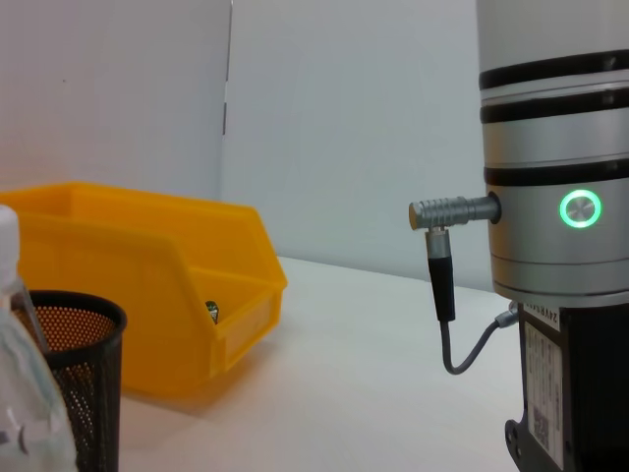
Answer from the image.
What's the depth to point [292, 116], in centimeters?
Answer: It's roughly 81.3 cm from the lens.
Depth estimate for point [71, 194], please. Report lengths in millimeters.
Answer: About 546 mm from the camera.
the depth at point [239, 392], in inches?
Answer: Looks like 17.7 in.
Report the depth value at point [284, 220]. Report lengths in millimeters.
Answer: 849 mm.
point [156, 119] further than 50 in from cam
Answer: no
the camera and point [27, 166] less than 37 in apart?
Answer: yes
